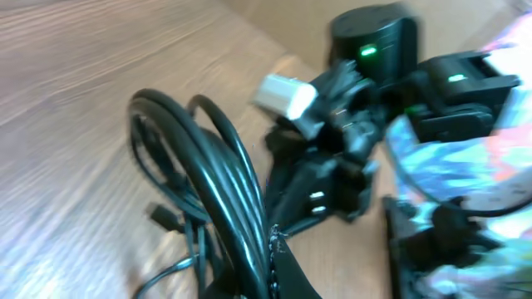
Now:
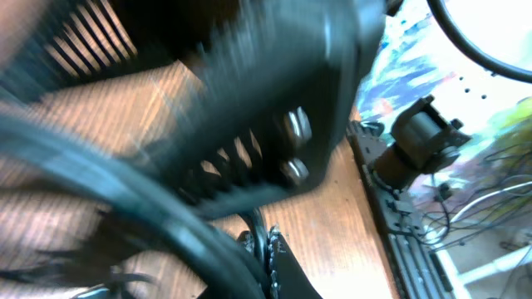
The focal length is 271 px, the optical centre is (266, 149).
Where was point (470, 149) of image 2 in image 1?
[490, 269]
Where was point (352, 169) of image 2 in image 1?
[382, 242]
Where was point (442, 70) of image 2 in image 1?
[483, 181]
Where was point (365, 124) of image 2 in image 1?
[400, 205]
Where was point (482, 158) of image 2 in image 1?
[501, 282]
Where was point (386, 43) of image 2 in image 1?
hidden
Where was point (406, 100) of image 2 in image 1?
[439, 196]
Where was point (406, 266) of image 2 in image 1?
out of view
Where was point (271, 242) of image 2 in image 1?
on the gripper
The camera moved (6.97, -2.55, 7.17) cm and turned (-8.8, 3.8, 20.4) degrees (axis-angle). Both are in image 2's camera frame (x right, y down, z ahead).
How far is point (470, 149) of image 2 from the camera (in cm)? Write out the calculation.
Match in image 1: (490, 269)
Lens distortion: small
Without the rotation = (490, 269) rotated by (8.8, -3.8, -20.4) degrees = (473, 144)
Disparity in y = 144 - 149 = -5 px, too small to triangulate
Estimated depth ≈ 138.1 cm
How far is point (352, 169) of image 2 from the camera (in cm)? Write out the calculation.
Match in image 1: (382, 242)
Lens distortion: small
Without the rotation = (382, 242) rotated by (8.8, -3.8, -20.4) degrees = (375, 156)
Disparity in x = 375 - 352 = 23 px
Pixels from centre = 375 - 266 = 109 px
Depth = (focal length · move right - pixels from centre · move ahead) / disparity = (271 · 6.97 - 109 · 7.17) / 23 = (1888.87 - 781.53) / 23 = 1107.34 / 23 = 48.1 cm
